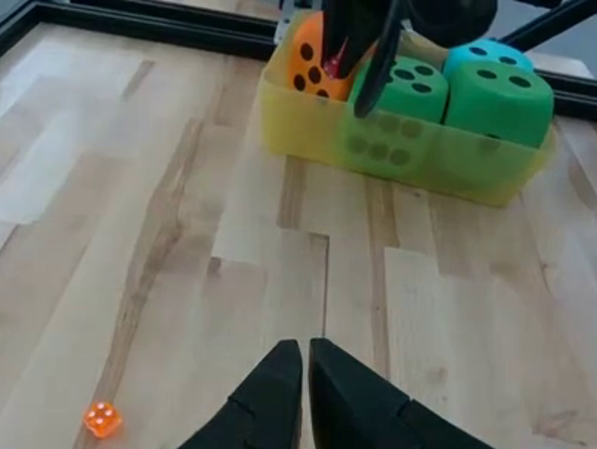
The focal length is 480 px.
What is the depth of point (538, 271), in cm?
39.0
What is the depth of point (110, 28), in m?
0.57
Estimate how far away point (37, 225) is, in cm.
35.6
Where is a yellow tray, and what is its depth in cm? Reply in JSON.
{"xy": [461, 164], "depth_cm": 41.3}
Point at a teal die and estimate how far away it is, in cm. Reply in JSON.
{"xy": [468, 57], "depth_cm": 44.1}
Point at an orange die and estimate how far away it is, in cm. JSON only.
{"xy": [101, 417], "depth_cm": 25.8}
